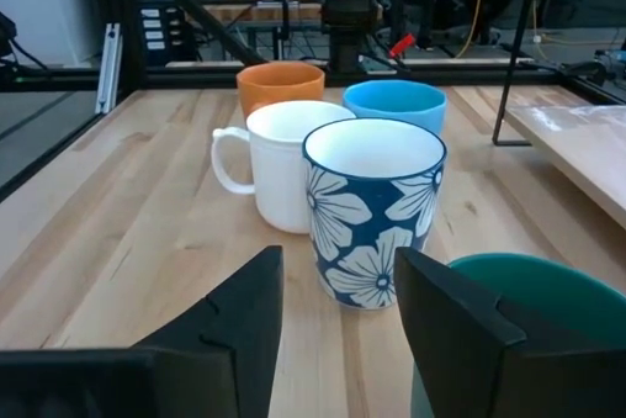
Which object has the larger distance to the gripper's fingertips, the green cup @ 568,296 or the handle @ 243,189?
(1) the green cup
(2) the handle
(2) the handle

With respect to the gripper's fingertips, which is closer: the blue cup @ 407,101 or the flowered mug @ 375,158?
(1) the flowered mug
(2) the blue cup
(1) the flowered mug

